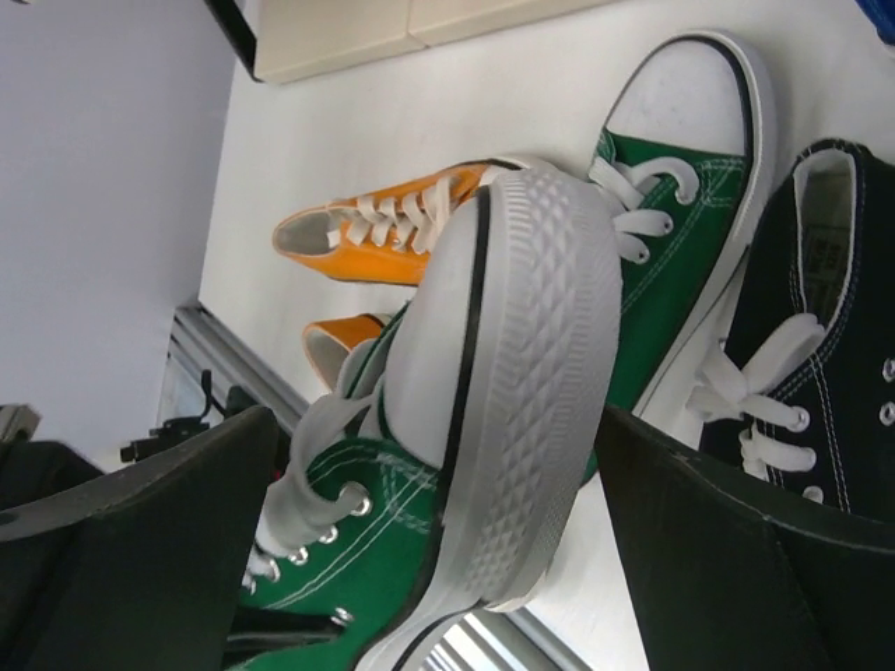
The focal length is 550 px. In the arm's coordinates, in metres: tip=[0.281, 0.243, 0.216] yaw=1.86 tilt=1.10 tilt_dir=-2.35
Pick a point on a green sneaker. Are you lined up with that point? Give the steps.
Green sneaker: pixel (417, 509)
Spot straight below the gripper: (433, 414)
Error right in the picture ≈ 0.006 m, after correcting for the viewing angle (in raw pixels, the point is left of the landing spot)
Error up in the picture ≈ -0.022 m
Picture right, in the arm's axes = (cos(yaw), sin(yaw)) = (cos(1.86), sin(1.86)) = (-0.285, 0.958)
Picture up, in the arm's axes = (-sin(yaw), cos(yaw)) = (-0.958, -0.285)
Move = error right · picture right + error up · picture up = 0.006 · (-0.285, 0.958) + (-0.022) · (-0.958, -0.285) = (0.019, 0.012) m
Goal = tip + move = (0.281, 0.243) + (0.019, 0.012) = (0.300, 0.255) m
Distance to move = √(0.019² + 0.012²) = 0.022 m
Lined up (within 0.02 m)? 0.022 ≥ 0.02, so no
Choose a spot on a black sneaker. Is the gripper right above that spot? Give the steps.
Black sneaker: pixel (797, 387)
Spot straight below the gripper: (433, 414)
Error right in the picture ≈ 0.064 m
Error up in the picture ≈ 0.004 m
Picture right, in the arm's axes = (cos(yaw), sin(yaw)) = (cos(1.86), sin(1.86)) = (-0.285, 0.958)
Picture up, in the arm's axes = (-sin(yaw), cos(yaw)) = (-0.958, -0.285)
Move = error right · picture right + error up · picture up = 0.064 · (-0.285, 0.958) + 0.004 · (-0.958, -0.285) = (-0.022, 0.060) m
Goal = tip + move = (0.281, 0.243) + (-0.022, 0.060) = (0.259, 0.303) m
Distance to move = √((-0.022)² + 0.060²) = 0.064 m
Lined up (within 0.02 m)? 0.064 ≥ 0.02, so no
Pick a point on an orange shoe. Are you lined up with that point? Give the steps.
Orange shoe: pixel (378, 236)
Spot straight below the gripper: (433, 414)
Error right in the picture ≈ -0.186 m
Error up in the picture ≈ 0.095 m
Picture right, in the arm's axes = (cos(yaw), sin(yaw)) = (cos(1.86), sin(1.86)) = (-0.285, 0.958)
Picture up, in the arm's axes = (-sin(yaw), cos(yaw)) = (-0.958, -0.285)
Move = error right · picture right + error up · picture up = -0.186 · (-0.285, 0.958) + 0.095 · (-0.958, -0.285) = (-0.038, -0.205) m
Goal = tip + move = (0.281, 0.243) + (-0.038, -0.205) = (0.243, 0.038) m
Distance to move = √((-0.038)² + (-0.205)²) = 0.208 m
Lined up (within 0.02 m)? 0.208 ≥ 0.02, so no
